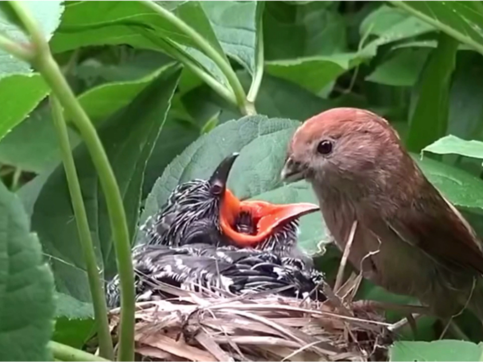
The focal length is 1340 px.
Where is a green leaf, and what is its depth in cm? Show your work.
Pixel: (129, 176)
Edges: (56, 285), (172, 66)
Span in the image = √((172 − 56)² + (285 − 66)²) = 248 px
True span ≈ 9.5 cm
Distance from the camera = focal length × true span / span in the image = 1340 × 9.5 / 248 = 51.3 cm
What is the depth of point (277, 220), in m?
0.561
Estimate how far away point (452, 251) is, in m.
0.523
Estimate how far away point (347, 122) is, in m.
0.526
